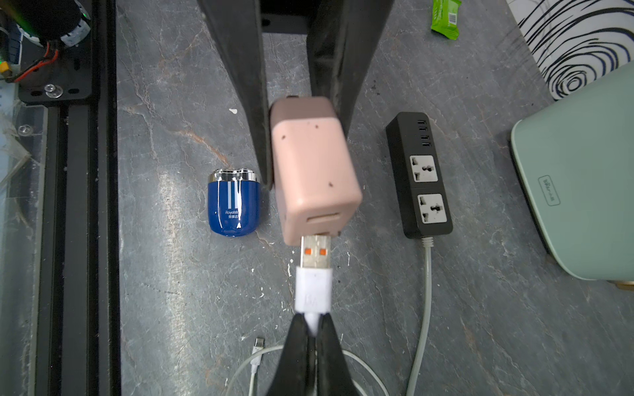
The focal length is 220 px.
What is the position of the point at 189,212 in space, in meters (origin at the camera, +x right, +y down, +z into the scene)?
(-0.140, 0.017, 0.255)

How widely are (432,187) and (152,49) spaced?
40.7 centimetres

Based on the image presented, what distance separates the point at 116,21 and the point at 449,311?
1.847 feet

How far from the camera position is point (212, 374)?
222 mm

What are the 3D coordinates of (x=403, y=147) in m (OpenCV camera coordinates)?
(0.121, -0.061, 0.291)

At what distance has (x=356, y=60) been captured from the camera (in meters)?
0.083

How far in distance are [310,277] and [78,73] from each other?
1.196 ft

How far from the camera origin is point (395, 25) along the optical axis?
384mm

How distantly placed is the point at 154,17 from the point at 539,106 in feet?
2.100

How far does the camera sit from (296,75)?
32.5 centimetres

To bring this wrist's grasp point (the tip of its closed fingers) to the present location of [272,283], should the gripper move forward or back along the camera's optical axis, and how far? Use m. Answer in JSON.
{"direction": "forward", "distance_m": 0.157}

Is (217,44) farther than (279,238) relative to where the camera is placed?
No

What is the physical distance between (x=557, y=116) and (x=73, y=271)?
590mm

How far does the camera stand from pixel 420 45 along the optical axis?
1.253 ft

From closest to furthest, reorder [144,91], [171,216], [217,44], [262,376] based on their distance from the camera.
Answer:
[217,44], [262,376], [171,216], [144,91]

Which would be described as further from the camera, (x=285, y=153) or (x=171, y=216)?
(x=171, y=216)

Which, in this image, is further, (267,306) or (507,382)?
(507,382)

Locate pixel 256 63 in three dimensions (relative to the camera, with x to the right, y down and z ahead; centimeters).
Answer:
(-1.8, -4.2, 7.5)

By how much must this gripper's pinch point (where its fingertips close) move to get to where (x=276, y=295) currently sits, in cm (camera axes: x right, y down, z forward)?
(-4.0, 5.3, 15.5)

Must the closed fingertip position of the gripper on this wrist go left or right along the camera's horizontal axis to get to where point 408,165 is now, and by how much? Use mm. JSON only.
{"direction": "right", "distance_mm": 125}

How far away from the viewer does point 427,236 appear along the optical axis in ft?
0.896

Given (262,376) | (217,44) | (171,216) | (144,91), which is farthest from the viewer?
(144,91)

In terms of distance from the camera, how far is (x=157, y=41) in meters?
0.301

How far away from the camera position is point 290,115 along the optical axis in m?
0.080

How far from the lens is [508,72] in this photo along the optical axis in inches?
15.88

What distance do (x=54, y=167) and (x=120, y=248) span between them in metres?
0.112

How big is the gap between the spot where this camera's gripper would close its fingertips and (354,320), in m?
0.188
